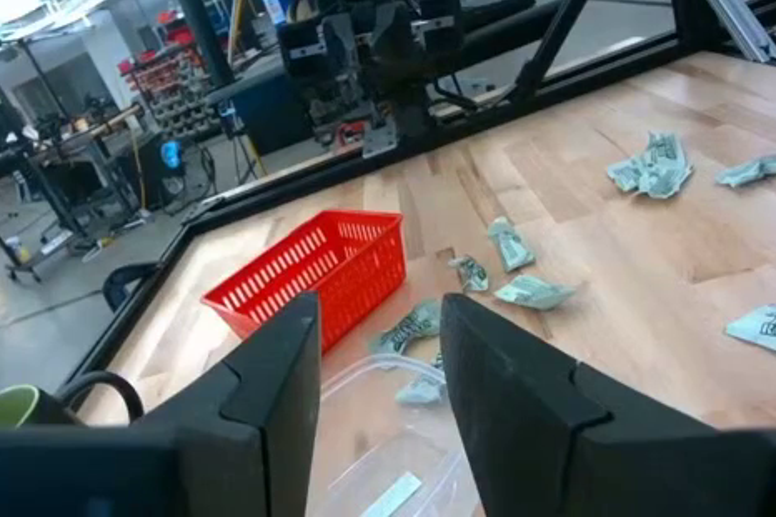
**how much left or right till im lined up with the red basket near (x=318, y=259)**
About 0.9 in left.

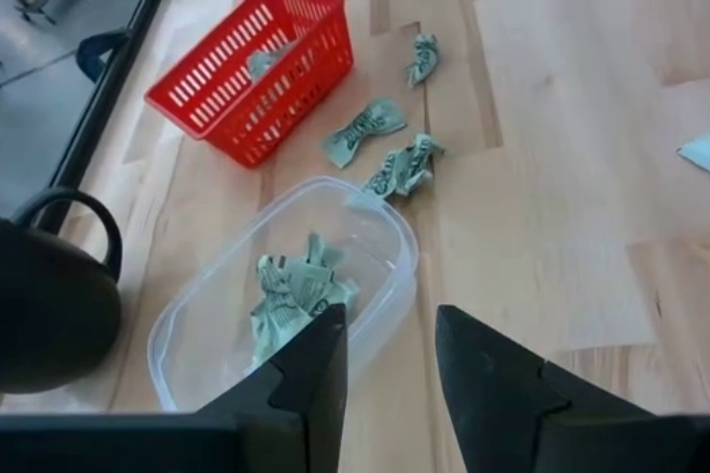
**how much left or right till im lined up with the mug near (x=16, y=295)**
About 7.9 in left.

